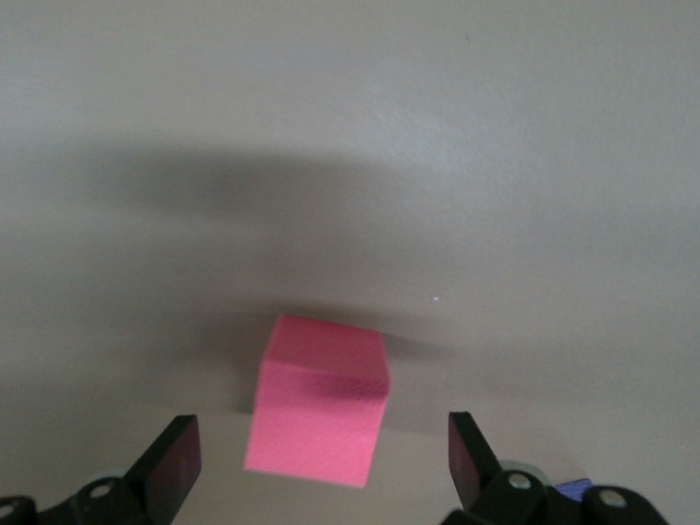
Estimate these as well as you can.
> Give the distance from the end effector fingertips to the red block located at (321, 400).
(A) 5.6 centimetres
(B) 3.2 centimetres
B
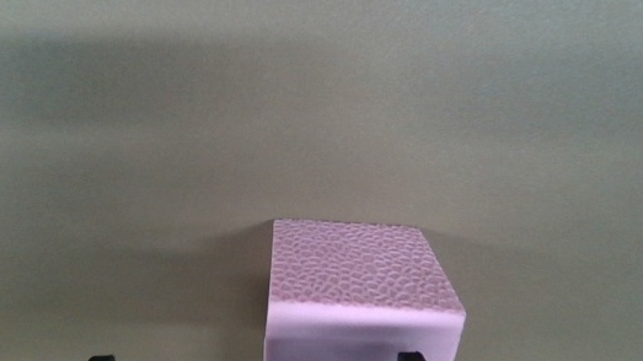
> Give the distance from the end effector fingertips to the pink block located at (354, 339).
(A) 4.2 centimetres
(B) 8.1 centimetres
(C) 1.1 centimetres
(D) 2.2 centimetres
A
